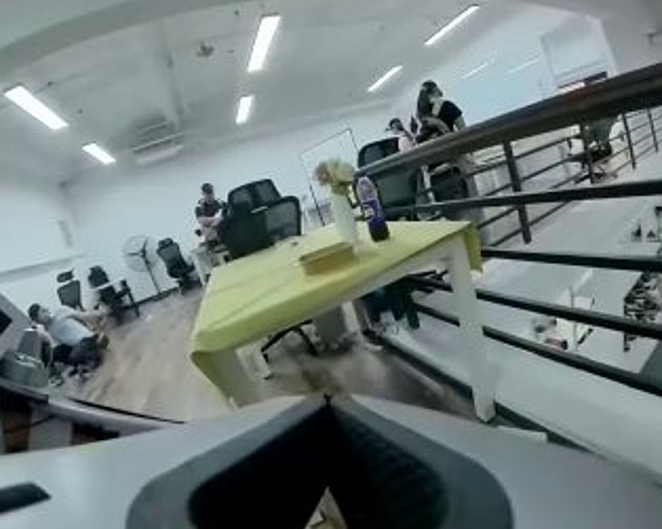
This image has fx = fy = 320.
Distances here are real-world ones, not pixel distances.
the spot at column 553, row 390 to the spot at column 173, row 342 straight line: 11.4 ft
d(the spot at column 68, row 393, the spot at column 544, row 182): 16.5 ft
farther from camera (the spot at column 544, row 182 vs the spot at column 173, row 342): the spot at column 173, row 342
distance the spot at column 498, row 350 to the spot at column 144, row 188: 19.6 ft
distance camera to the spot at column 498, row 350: 4.3 ft
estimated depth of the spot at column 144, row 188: 17.1 ft
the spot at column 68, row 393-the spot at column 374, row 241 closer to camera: the spot at column 374, row 241
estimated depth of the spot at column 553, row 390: 3.2 ft
